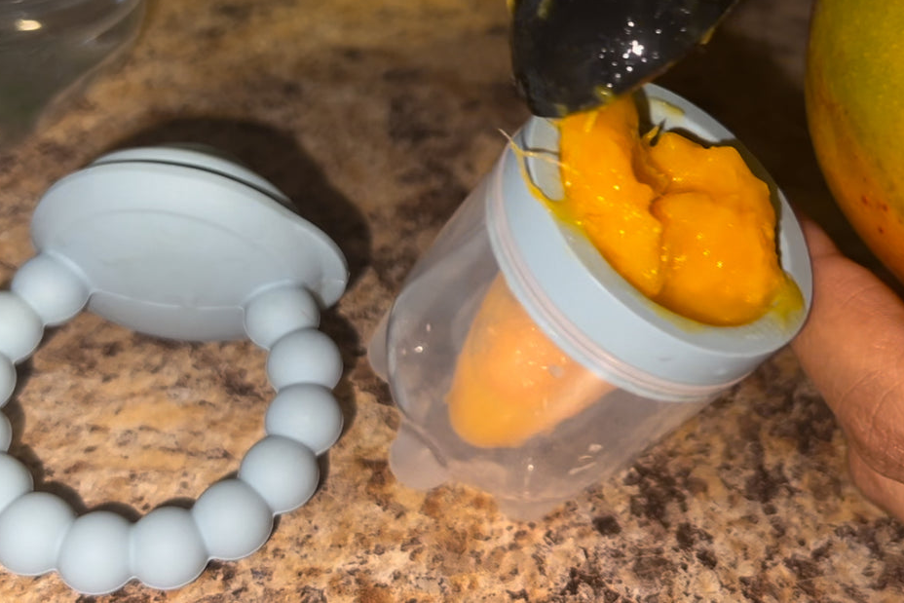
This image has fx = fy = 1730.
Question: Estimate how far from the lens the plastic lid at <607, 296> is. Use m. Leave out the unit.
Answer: 0.214

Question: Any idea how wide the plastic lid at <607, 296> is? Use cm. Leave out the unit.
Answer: 4.1

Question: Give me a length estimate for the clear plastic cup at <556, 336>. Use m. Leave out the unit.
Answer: 0.062

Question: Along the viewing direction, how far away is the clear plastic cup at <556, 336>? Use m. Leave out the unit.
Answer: 0.222

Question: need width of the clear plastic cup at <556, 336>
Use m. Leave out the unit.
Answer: 0.042

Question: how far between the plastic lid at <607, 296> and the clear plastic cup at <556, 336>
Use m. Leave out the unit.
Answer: 0.011

